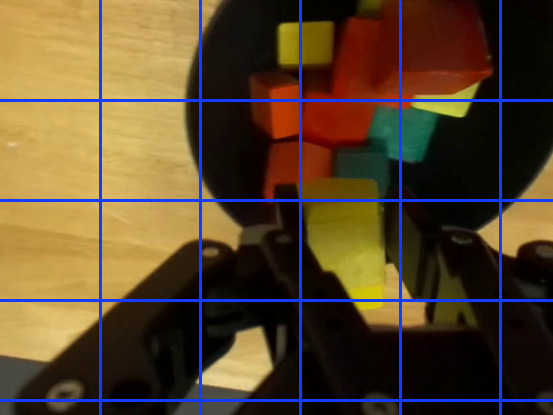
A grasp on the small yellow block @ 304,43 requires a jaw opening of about 3 centimeters.
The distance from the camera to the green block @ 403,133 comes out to 26 centimeters.
